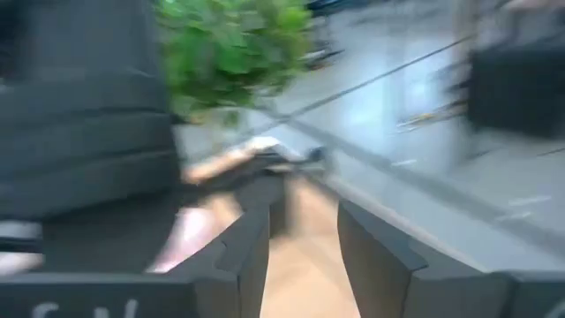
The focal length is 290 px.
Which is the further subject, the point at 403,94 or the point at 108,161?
the point at 403,94

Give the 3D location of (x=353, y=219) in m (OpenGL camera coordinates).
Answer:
(0.022, -0.018, -0.088)

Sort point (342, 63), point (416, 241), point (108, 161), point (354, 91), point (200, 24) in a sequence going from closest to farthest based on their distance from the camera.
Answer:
1. point (416, 241)
2. point (108, 161)
3. point (200, 24)
4. point (354, 91)
5. point (342, 63)

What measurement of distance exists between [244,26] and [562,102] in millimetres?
2217

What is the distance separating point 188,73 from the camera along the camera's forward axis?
318 millimetres

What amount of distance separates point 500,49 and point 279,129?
6.496 feet

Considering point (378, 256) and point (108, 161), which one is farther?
point (108, 161)

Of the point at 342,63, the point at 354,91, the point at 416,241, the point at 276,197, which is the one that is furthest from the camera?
the point at 342,63

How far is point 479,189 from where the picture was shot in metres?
1.772

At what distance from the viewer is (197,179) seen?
783mm

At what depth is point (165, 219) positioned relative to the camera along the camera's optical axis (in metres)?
0.175

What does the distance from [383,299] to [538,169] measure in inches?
92.04

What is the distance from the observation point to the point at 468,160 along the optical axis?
6.623 feet

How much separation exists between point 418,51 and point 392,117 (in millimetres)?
1318

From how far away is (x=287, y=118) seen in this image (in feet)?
10.855

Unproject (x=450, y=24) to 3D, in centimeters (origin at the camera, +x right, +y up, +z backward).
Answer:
(221.8, 179.6, -371.4)

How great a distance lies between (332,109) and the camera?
3260 mm

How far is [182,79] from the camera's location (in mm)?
318

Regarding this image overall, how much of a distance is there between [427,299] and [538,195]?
2137 mm

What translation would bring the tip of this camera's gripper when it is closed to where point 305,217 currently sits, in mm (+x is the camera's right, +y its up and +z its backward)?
(39, -95, -478)

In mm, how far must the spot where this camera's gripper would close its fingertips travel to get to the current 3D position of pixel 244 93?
269

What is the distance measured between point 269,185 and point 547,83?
2.008 meters

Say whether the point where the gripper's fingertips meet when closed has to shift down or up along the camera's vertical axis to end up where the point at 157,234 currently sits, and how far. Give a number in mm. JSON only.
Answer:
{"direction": "down", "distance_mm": 25}

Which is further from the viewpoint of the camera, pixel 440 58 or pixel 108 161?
pixel 440 58

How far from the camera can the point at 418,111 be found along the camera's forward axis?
2698 millimetres

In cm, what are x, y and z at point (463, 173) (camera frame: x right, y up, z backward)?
(123.1, -7.8, -192.6)

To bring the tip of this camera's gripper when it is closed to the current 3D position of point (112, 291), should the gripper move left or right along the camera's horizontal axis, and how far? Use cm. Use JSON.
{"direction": "left", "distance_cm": 3.1}
